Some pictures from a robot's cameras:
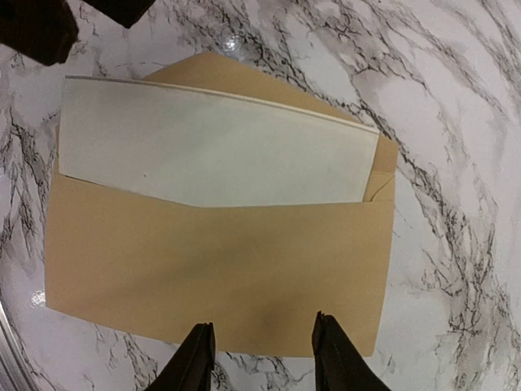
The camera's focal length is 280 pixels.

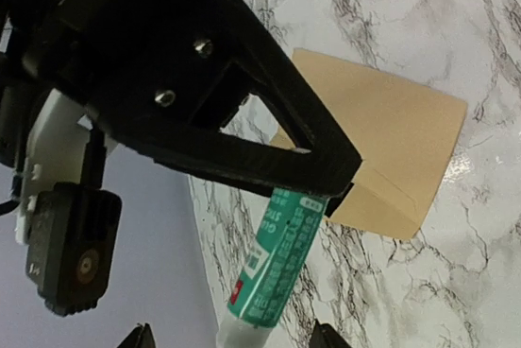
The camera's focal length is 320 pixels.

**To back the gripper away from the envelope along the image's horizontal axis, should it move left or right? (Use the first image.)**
right

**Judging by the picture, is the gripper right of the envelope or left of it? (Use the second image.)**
left

